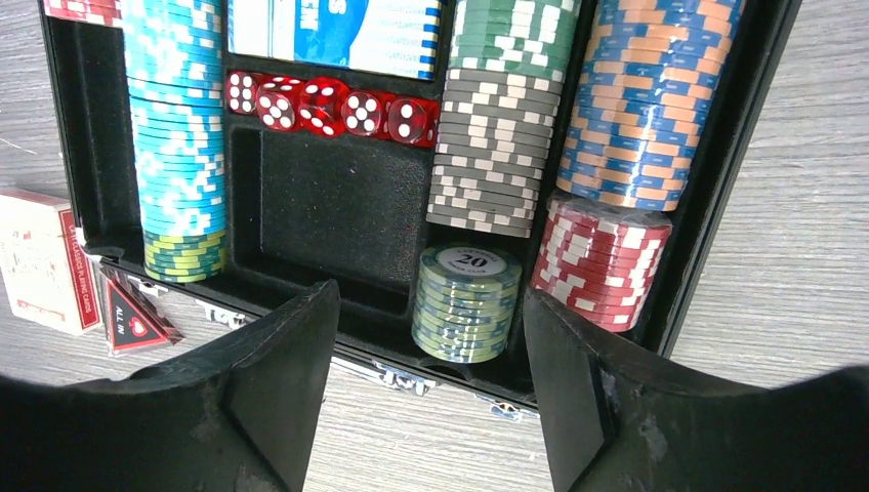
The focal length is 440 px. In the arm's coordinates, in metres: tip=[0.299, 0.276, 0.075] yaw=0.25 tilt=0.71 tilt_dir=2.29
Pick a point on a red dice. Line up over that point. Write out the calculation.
Red dice: at (324, 91)
Where the gripper would land: (441, 284)
Error right in the image ≈ -0.057 m
Error up in the image ≈ 0.068 m
Image right, in the arm's axes = (cos(yaw), sin(yaw)) = (cos(0.25), sin(0.25)) = (0.969, 0.247)
Image up, in the arm's axes = (-sin(yaw), cos(yaw)) = (-0.247, 0.969)
Move = error right × image right + error up × image up = -0.057 × (0.969, 0.247) + 0.068 × (-0.247, 0.969) = (-0.072, 0.052) m
Goal = tip + move = (0.299, 0.276) + (-0.072, 0.052) = (0.227, 0.328) m
Distance to move = √((-0.072)² + 0.052²) = 0.089 m
Lined up already (within 0.02 m)? 0.089 ≥ 0.02, so no
